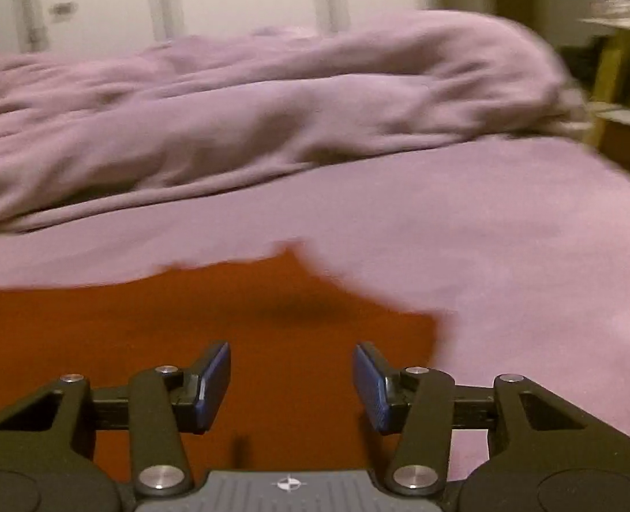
Can you tell me whether the spot at <471, 21> or the spot at <535, 371> is closer to the camera? Tell me briefly.
It looks like the spot at <535, 371> is nearer.
Can you tell me whether the spot at <218, 245> or the spot at <542, 316> is closer to the camera? Tell me briefly.
It looks like the spot at <542, 316> is nearer.
Can you tell me whether the spot at <145, 180> or the spot at <345, 373> is closer to the camera? Tell me briefly.
It looks like the spot at <345, 373> is nearer.
If you stretched a string from the spot at <535, 371> straight to the spot at <218, 245>, how long would it be? Tell me briefly.
Roughly 11.1 in.
Range to the spot at <492, 474>? Tell me briefly.
2.2 in, roughly.
If you stretched a string from the spot at <492, 474> straight to the spot at <145, 180>, how long would it be? Tell me briefly.
Close to 20.5 in.
